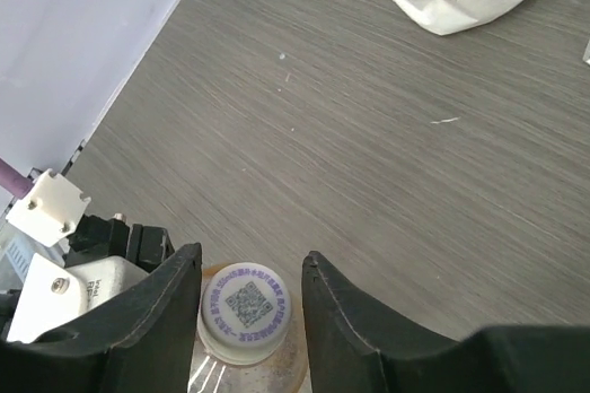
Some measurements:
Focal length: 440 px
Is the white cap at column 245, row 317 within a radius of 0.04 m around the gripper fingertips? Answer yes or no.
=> yes
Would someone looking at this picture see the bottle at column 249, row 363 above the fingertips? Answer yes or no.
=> no
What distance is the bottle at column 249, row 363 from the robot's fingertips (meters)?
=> around 0.03 m
